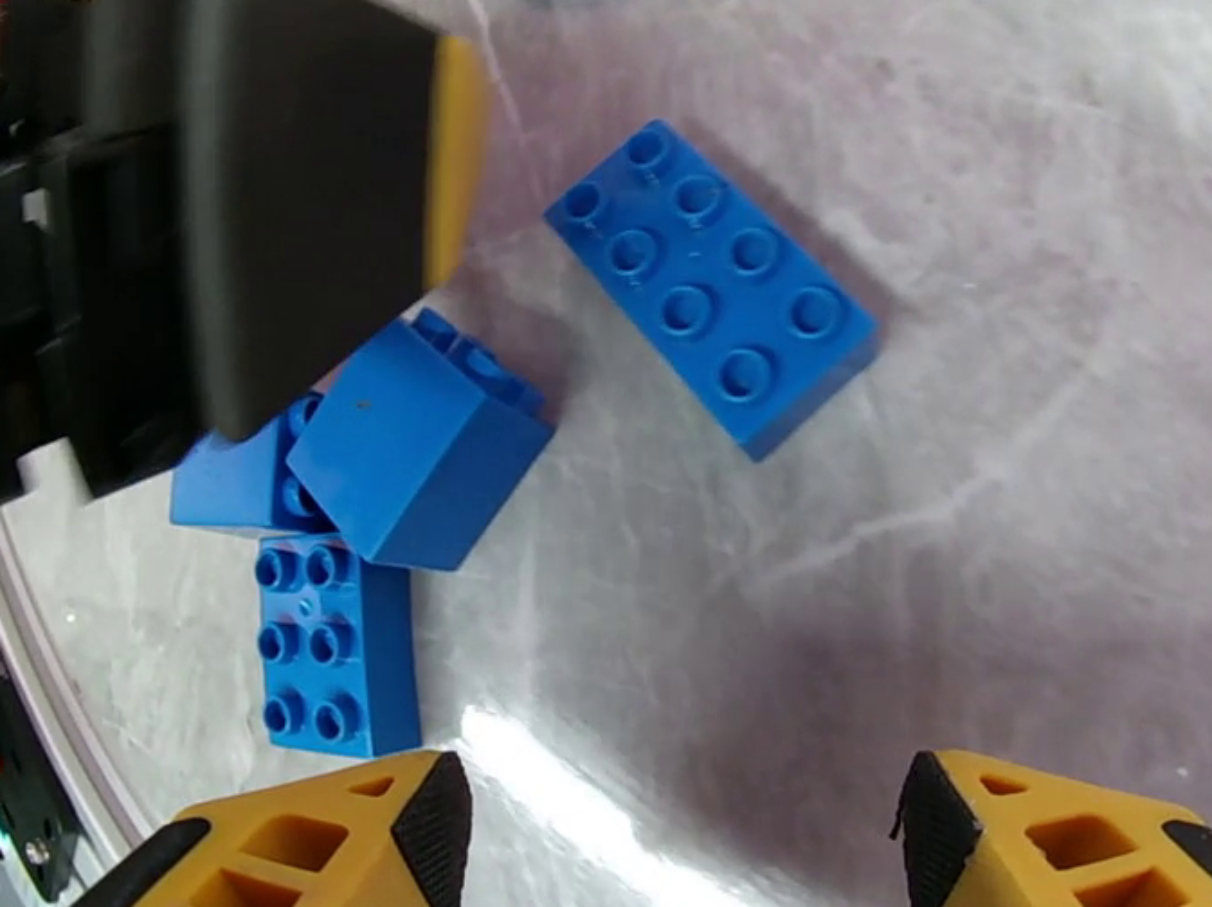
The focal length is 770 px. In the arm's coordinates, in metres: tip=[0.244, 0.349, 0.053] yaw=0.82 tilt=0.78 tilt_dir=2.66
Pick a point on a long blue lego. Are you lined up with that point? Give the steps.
Long blue lego: at (757, 328)
Going straight down, the gripper lands at: (753, 737)
Error right in the image ~ 0.006 m
Error up in the image ~ 0.073 m
Image right, in the arm's axes = (cos(yaw), sin(yaw)) = (cos(0.82), sin(0.82)) = (0.682, 0.731)
Image up, in the arm's axes = (-sin(yaw), cos(yaw)) = (-0.731, 0.682)
Move = error right * image right + error up * image up = 0.006 * (0.682, 0.731) + 0.073 * (-0.731, 0.682) = (-0.049, 0.054) m
New position = tip + move = (0.244, 0.349) + (-0.049, 0.054) = (0.195, 0.403) m
Distance to move = sqrt((-0.049)**2 + 0.054**2) = 0.073 m
Lined up (within 0.02 m)? 0.073 >= 0.02, so no
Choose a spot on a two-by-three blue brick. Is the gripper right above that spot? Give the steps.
Two-by-three blue brick: at (231, 488)
Going straight down, the gripper lands at: (753, 737)
Error right in the image ~ -0.105 m
Error up in the image ~ 0.046 m
Image right, in the arm's axes = (cos(yaw), sin(yaw)) = (cos(0.82), sin(0.82)) = (0.682, 0.731)
Image up, in the arm's axes = (-sin(yaw), cos(yaw)) = (-0.731, 0.682)
Move = error right * image right + error up * image up = -0.105 * (0.682, 0.731) + 0.046 * (-0.731, 0.682) = (-0.105, -0.045) m
New position = tip + move = (0.244, 0.349) + (-0.105, -0.045) = (0.139, 0.304) m
Distance to move = sqrt((-0.105)**2 + (-0.045)**2) = 0.114 m
Lined up (within 0.02 m)? 0.114 >= 0.02, so no
